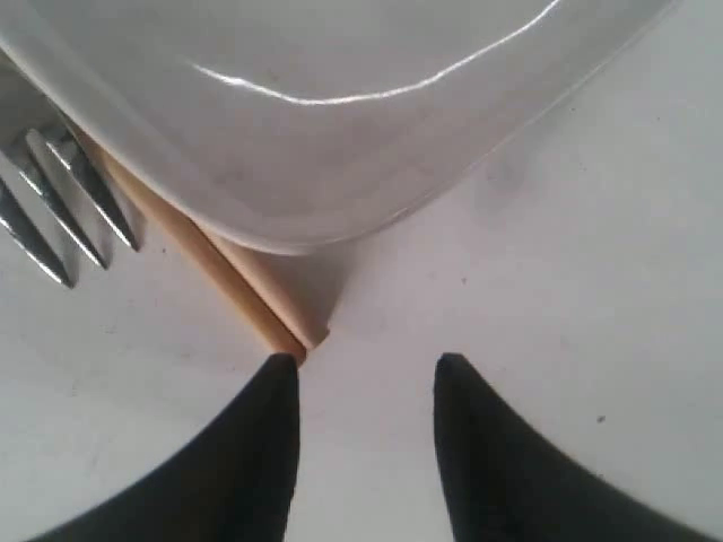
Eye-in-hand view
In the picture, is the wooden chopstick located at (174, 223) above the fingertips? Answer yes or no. Yes.
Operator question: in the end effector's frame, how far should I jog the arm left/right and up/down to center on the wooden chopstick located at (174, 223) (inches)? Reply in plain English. The in-plane displacement from the gripper axis to the wooden chopstick located at (174, 223) amounts to 1.8 inches left and 1.2 inches up.
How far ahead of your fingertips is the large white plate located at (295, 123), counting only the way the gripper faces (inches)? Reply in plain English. The axial distance from the jaws to the large white plate located at (295, 123) is 1.6 inches.
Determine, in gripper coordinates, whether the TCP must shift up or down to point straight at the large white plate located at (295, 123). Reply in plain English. In the gripper's frame, pointing straight at the large white plate located at (295, 123) requires the gripper to move up.
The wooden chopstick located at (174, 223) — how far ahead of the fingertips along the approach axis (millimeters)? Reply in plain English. Along the gripper's pointing direction, the wooden chopstick located at (174, 223) lies ahead of the fingertips by 26 millimeters.
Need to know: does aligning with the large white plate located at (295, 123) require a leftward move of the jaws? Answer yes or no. Yes.
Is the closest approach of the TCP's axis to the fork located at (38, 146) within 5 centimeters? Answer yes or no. No.
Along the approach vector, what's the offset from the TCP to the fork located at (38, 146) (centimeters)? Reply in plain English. Only counting the approach direction, the fork located at (38, 146) is forward of the fingertip plane by 2.5 centimeters.
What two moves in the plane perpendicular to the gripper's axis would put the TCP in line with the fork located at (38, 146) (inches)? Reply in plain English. To line the gripper up with the fork located at (38, 146) in its own frame, it should move 2.9 inches left and 1.9 inches up.
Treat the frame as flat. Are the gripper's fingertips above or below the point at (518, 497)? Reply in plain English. The gripper's fingertips appear above the point at (518, 497) in the frame.
